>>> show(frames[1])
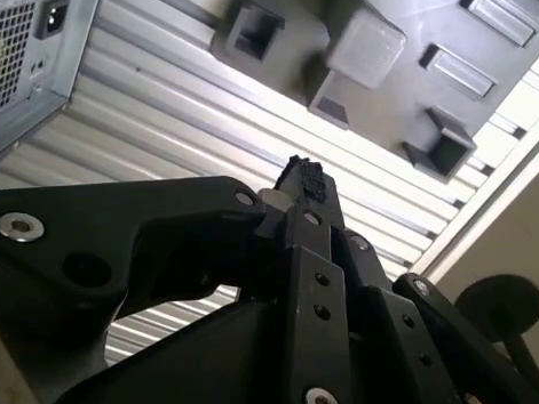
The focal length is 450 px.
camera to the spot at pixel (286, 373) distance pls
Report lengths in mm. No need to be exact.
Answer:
65 millimetres
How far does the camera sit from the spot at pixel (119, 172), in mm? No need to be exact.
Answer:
398 millimetres
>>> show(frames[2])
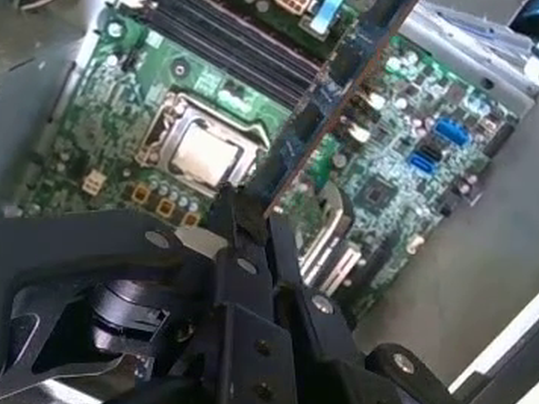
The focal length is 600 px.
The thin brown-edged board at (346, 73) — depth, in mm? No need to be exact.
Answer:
161 millimetres
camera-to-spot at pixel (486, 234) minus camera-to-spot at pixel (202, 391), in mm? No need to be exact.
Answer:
274 millimetres
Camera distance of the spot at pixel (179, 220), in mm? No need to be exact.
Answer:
400 millimetres
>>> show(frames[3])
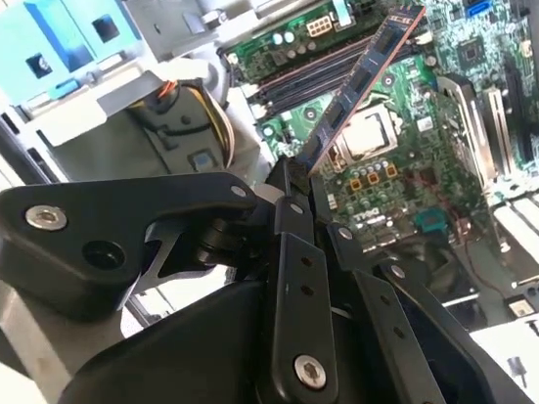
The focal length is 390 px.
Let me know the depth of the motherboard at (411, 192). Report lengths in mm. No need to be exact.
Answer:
389 millimetres
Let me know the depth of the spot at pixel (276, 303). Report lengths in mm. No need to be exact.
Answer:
74 millimetres
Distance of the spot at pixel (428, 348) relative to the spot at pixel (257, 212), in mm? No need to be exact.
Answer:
59 millimetres
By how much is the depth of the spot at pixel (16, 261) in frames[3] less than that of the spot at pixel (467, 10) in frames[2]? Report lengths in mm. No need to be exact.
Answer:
212 millimetres
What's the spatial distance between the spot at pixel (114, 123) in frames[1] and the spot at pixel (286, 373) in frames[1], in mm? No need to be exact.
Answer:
346 millimetres
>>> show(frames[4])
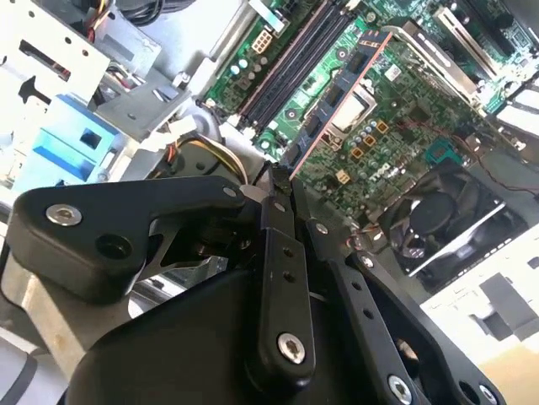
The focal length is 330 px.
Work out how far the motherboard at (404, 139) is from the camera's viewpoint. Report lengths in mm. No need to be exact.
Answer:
361 millimetres
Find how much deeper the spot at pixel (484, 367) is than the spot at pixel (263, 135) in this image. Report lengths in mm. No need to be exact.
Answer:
209 millimetres
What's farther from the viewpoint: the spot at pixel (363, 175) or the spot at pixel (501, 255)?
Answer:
The spot at pixel (363, 175)
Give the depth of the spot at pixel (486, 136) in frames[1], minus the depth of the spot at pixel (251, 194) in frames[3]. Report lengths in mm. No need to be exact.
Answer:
250 millimetres
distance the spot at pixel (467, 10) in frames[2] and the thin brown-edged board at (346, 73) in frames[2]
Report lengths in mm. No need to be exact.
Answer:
143 millimetres
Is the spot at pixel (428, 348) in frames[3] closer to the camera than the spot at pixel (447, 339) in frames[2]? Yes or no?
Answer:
Yes
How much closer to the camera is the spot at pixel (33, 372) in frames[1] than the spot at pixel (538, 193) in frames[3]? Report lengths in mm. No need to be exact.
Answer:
315 millimetres
